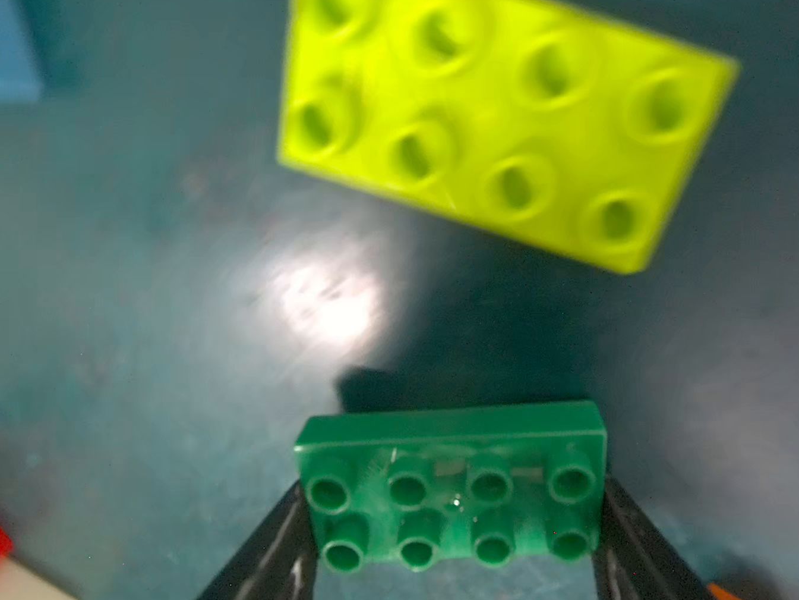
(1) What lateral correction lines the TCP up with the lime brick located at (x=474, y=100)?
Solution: right by 0.4 centimeters
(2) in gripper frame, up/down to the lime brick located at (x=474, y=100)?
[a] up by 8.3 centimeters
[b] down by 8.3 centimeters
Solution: [a]
